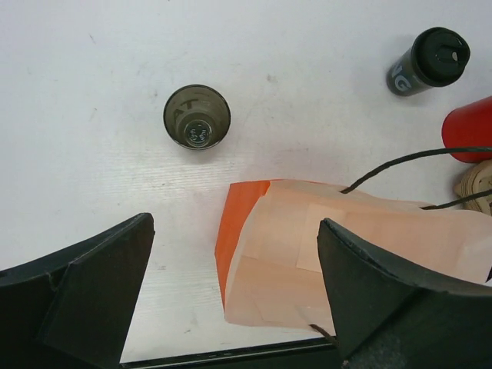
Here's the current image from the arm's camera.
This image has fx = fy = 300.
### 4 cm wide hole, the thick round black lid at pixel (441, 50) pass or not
No

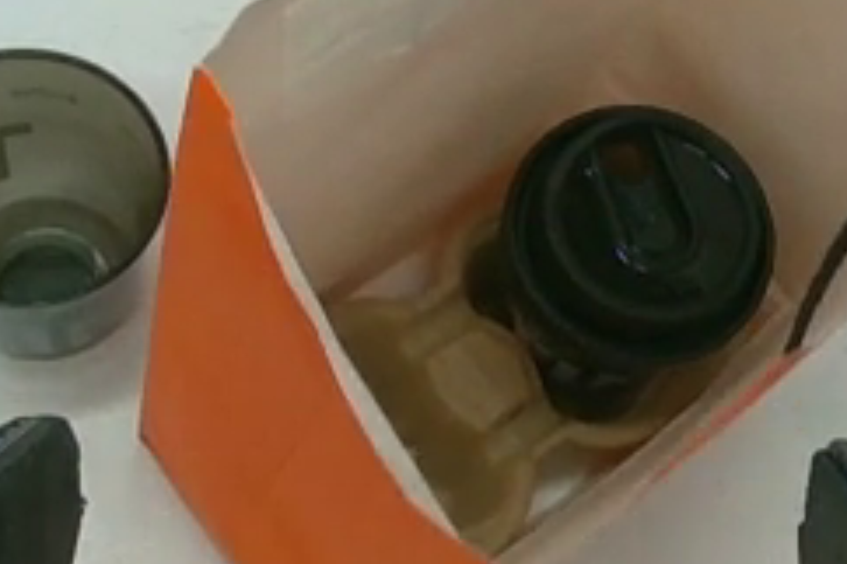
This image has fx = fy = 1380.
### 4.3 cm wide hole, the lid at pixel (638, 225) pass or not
No

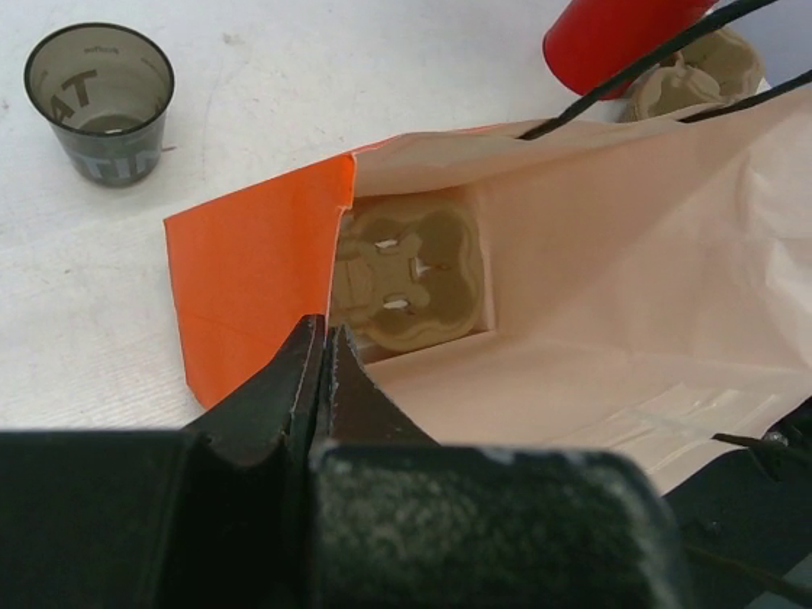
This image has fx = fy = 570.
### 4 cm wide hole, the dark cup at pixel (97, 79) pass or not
No

